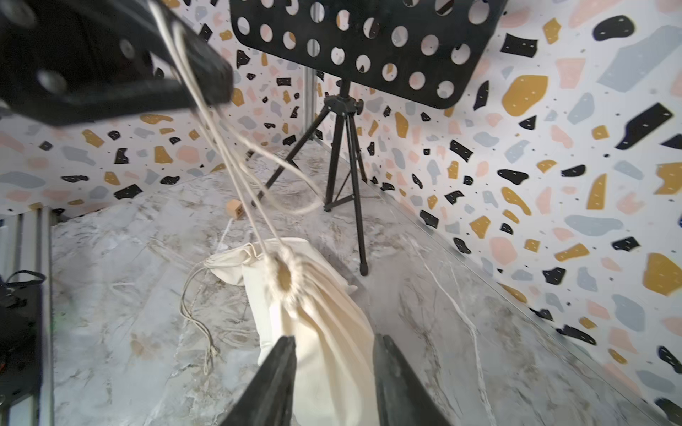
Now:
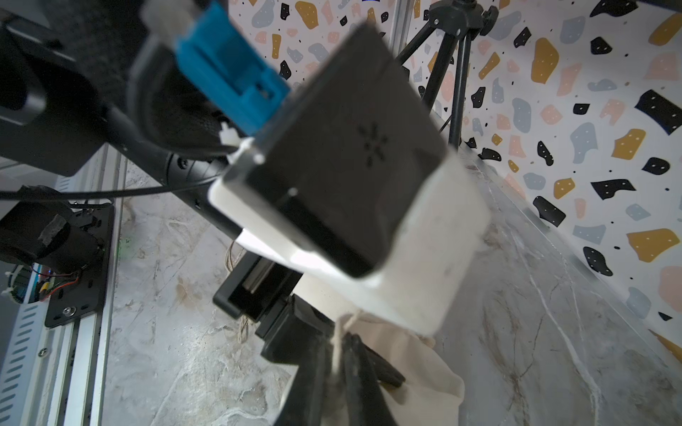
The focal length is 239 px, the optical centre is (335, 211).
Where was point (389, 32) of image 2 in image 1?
[302, 106]
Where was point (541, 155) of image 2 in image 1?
[415, 182]
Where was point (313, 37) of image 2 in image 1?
[241, 112]
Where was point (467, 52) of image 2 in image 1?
[352, 124]
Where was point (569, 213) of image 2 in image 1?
[439, 218]
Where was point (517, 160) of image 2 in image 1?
[404, 188]
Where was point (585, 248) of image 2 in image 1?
[454, 239]
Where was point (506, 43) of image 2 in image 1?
[379, 115]
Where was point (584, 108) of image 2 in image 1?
[428, 151]
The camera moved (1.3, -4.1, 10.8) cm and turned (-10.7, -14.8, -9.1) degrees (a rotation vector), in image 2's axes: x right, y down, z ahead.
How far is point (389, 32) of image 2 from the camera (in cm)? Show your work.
In image 1: (302, 106)
Lens distortion: small, but non-square pixels can throw off triangulation
Depth ≈ 63.6 cm
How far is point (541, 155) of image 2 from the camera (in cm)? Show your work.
In image 1: (415, 182)
Lens distortion: small
Without the rotation = (415, 182) rotated by (10.7, 14.8, 9.1) degrees = (505, 149)
Shift in x = 505 − 541 = -36 px
Pixels from centre = 505 − 335 = 170 px
Depth = (focal length × move right − pixels from centre × move ahead) ÷ shift = (239 × 1.3 − 170 × 10.8) ÷ (-36) = (310.7 − 1836) ÷ (-36) = -1525.3 ÷ (-36) = 42.4 cm
